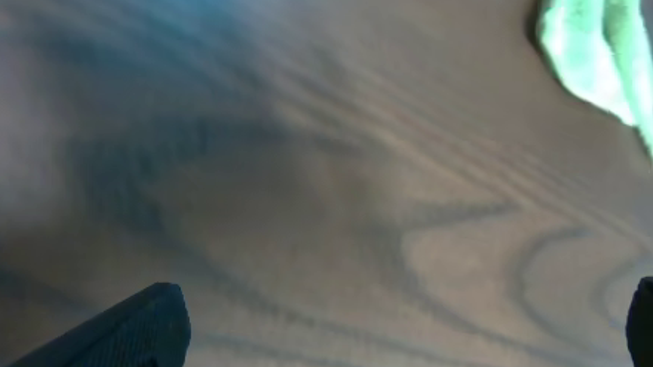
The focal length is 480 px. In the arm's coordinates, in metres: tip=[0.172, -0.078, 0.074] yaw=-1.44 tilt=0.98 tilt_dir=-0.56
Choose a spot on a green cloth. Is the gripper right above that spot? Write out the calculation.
Green cloth: at (603, 6)
Where the gripper would land: (209, 279)
Error right in the image ≈ 0.293 m
Error up in the image ≈ 0.204 m
Image right, in the arm's axes = (cos(yaw), sin(yaw)) = (cos(-1.44), sin(-1.44)) = (0.130, -0.991)
Image up, in the arm's axes = (-sin(yaw), cos(yaw)) = (0.991, 0.130)
Move = error right × image right + error up × image up = 0.293 × (0.130, -0.991) + 0.204 × (0.991, 0.130) = (0.240, -0.264) m
New position = tip + move = (0.172, -0.078) + (0.240, -0.264) = (0.412, -0.342) m
Length of the move = √(0.240² + (-0.264)²) = 0.357 m
Lined up (within 0.02 m)? 0.357 ≥ 0.02, so no
